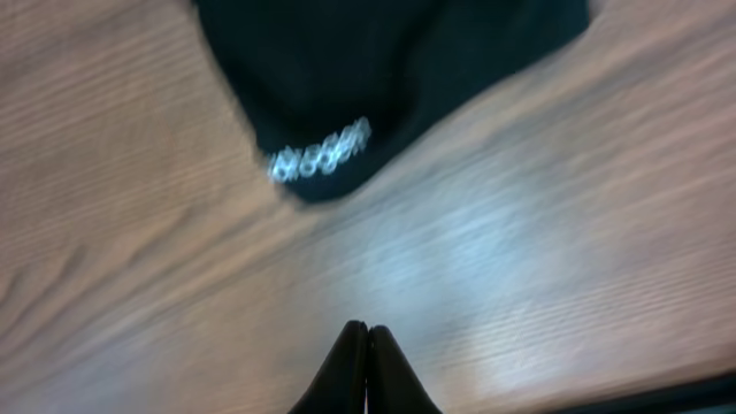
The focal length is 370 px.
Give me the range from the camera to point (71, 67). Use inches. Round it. Approx. 6 inches.
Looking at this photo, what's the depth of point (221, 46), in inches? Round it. Approx. 6 inches.
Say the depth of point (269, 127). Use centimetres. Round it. Approx. 17 centimetres.
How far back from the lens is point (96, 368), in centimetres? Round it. Approx. 24 centimetres.
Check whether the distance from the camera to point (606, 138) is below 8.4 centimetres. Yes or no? No.
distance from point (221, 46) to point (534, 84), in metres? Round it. Approx. 0.13 metres.
